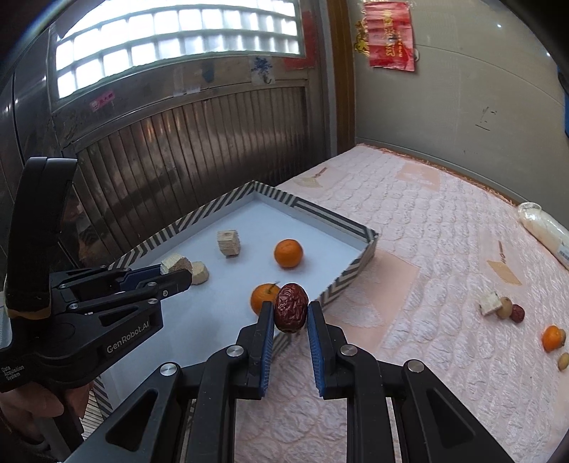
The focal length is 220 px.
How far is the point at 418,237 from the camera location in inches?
10.55

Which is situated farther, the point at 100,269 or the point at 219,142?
the point at 219,142

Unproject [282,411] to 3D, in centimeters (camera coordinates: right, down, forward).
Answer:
(-0.3, 12.3, 13.9)

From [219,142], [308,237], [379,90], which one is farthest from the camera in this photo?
[379,90]

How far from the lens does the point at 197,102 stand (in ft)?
1.096

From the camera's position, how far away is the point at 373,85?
1.808 feet

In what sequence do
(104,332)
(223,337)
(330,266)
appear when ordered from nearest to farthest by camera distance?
1. (104,332)
2. (223,337)
3. (330,266)

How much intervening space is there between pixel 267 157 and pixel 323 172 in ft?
0.598

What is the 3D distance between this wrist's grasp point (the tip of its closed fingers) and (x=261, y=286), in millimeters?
69

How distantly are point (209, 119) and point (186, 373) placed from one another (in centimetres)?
46.1

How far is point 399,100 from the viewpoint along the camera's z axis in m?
0.528

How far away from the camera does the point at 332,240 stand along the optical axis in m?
0.275

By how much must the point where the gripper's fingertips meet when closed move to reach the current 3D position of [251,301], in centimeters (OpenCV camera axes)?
(-3.1, 0.7, 6.2)

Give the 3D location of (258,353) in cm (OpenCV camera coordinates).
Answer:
(-1.0, 3.7, 7.4)

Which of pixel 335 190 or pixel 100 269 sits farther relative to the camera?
pixel 335 190

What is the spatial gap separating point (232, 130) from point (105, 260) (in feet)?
1.252

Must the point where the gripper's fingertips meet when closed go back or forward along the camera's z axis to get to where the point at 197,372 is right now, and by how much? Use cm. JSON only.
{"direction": "back", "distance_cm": 6.3}

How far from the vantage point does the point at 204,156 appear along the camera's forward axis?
407 mm

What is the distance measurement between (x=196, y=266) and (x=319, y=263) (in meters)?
0.142

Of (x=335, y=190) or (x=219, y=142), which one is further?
(x=219, y=142)

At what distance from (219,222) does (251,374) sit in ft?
0.947

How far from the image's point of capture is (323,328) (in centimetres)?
9.0

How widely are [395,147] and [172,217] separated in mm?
728

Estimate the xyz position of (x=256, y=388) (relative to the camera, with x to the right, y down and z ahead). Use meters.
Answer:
(-0.009, 0.044, 0.061)

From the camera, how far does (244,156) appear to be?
0.485m

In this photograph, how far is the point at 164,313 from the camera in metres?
0.212

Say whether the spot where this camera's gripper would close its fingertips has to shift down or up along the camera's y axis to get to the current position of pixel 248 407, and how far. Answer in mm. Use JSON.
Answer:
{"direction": "down", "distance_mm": 86}
